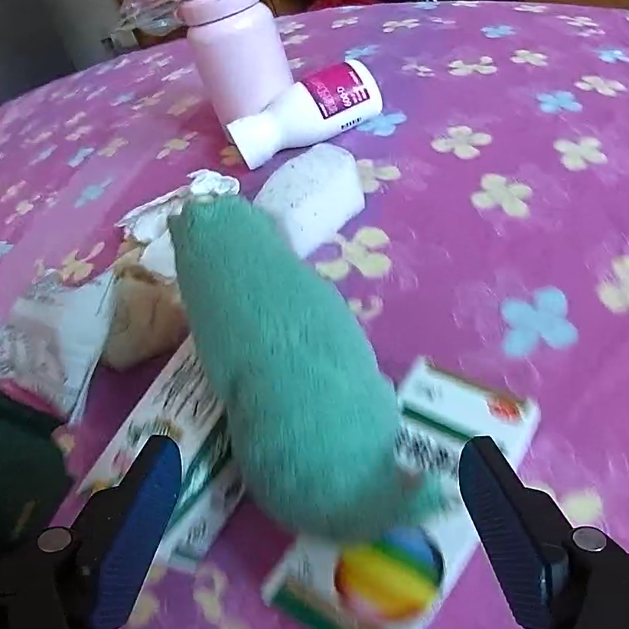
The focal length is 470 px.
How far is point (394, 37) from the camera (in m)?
0.44
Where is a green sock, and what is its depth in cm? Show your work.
Pixel: (294, 369)
Edge pixels: (226, 416), (359, 324)
Size in the image = √((359 - 226)² + (416 - 324)²) = 162 px
Actual size ≈ 4.6 cm
Depth = focal length · actual size / size in the image = 470 · 4.6 / 162 = 13.3 cm
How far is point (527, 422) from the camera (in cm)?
14.5
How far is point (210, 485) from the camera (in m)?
0.16
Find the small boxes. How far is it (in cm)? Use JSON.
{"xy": [370, 591], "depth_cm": 12.5}
